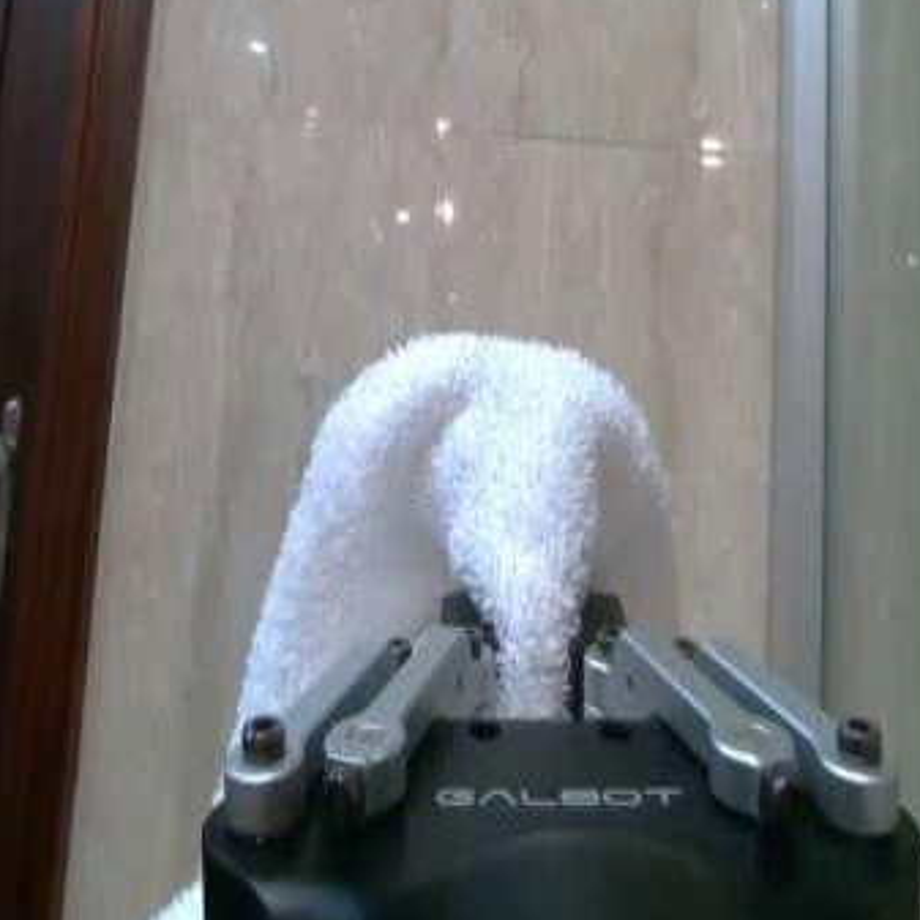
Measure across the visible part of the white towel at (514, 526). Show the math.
Physical size ≈ 9.4 cm
Edge pixels: (289, 528), (668, 525)
Apparent size = sqrt((668 - 289)^2 + (528 - 525)^2) = 379 px
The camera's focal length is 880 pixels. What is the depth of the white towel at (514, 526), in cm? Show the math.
Distance = focal length * physical size / apparent size = 880 * 9.4 / 379 = 21.8 cm
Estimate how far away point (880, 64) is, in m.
0.684
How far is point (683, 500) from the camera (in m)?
0.658
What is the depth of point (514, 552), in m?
0.187
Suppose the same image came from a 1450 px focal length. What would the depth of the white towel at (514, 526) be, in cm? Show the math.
Distance = focal length * physical size / apparent size = 1450 * 9.4 / 379 = 36.0 cm
